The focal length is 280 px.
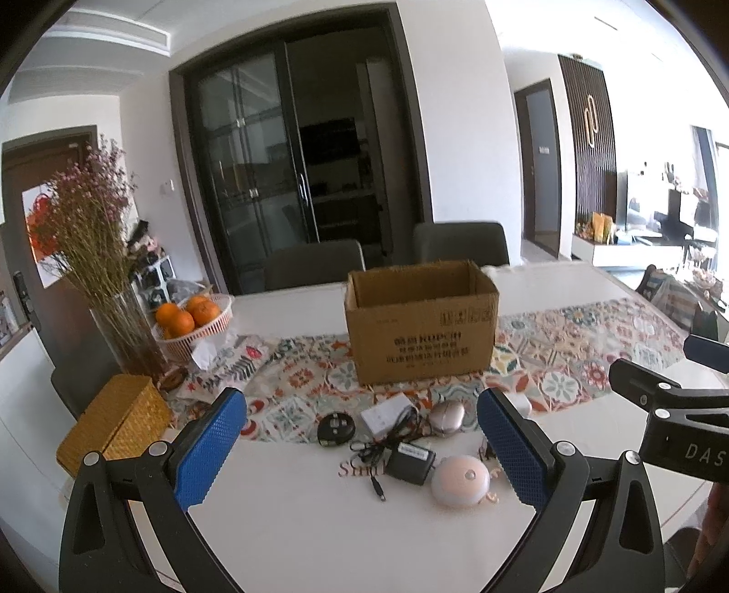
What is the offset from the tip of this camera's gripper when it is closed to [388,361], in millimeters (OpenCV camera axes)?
(43, 45, 303)

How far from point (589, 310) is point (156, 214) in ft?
7.93

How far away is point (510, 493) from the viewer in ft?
0.81

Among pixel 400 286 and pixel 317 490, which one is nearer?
pixel 317 490

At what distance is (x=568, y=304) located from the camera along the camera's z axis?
1.871 feet

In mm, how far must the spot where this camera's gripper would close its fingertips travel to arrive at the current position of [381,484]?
252

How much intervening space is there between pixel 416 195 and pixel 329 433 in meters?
1.64

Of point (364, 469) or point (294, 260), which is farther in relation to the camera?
point (294, 260)

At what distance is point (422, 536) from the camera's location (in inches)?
9.05

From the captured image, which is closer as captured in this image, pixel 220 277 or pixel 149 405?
pixel 149 405

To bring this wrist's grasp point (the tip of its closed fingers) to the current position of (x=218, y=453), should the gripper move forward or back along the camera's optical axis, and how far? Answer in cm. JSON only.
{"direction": "back", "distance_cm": 4.9}

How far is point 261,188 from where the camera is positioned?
162.0 cm

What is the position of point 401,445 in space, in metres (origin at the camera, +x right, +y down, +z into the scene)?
(0.049, 0.167, 0.316)

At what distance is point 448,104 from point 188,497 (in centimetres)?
175.7

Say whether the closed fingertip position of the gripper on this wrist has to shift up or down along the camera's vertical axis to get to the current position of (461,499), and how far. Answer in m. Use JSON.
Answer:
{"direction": "down", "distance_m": 0.173}

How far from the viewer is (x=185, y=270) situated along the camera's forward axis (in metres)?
1.78

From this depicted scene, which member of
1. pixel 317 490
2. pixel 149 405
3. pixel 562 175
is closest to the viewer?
pixel 317 490

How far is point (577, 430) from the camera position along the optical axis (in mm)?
290

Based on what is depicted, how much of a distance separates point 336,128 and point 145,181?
1.47 m

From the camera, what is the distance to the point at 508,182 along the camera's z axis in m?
1.40

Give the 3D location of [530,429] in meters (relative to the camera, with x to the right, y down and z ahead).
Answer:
(0.056, 0.040, 0.075)

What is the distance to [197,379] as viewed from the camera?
44.9 cm

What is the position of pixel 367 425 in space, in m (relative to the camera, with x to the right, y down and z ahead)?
(0.008, 0.164, 0.376)

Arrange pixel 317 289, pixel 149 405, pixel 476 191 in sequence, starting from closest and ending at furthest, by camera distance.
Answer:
pixel 149 405 < pixel 317 289 < pixel 476 191

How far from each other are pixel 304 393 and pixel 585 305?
0.70 metres

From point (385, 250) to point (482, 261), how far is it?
1.00m

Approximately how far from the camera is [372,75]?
132.1 centimetres
